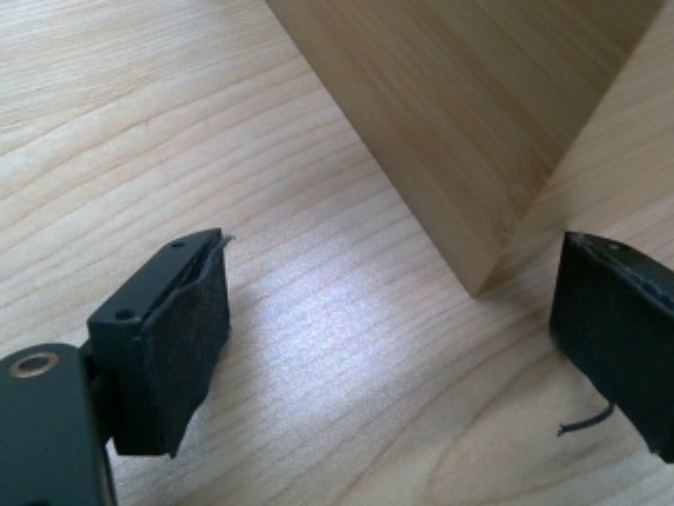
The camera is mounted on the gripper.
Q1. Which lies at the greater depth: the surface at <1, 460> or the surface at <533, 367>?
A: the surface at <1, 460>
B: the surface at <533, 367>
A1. B

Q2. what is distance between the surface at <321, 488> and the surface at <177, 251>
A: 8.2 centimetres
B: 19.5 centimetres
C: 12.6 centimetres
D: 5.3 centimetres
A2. D

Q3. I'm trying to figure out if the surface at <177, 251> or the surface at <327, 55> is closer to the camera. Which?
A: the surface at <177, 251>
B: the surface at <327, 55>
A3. A

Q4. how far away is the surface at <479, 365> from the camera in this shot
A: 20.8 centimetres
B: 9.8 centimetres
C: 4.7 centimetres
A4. B

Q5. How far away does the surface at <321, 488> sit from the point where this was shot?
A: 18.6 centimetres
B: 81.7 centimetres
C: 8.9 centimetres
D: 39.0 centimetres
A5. C

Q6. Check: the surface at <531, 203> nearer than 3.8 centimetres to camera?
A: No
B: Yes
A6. A

